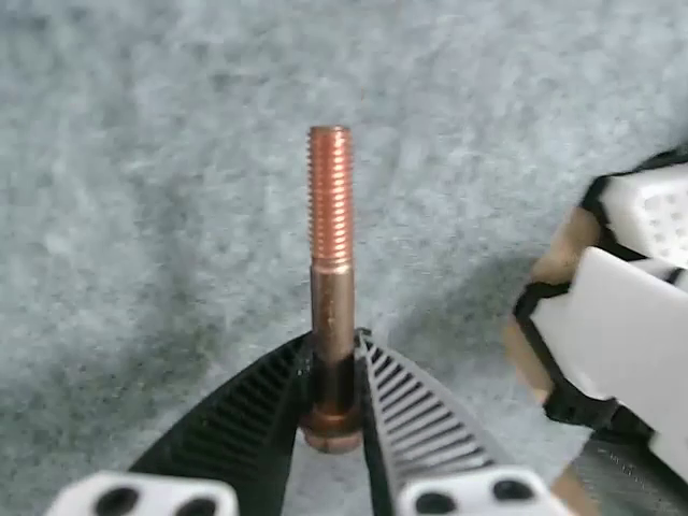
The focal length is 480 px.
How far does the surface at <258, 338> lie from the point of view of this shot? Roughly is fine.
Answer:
18 centimeters
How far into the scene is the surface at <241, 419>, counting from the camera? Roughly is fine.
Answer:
9 centimeters
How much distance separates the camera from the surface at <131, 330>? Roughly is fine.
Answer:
16 centimeters
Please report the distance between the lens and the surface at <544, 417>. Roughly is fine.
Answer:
24 centimeters
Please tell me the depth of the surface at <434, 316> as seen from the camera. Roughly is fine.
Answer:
20 centimeters
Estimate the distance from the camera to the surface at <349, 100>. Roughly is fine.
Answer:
15 centimeters
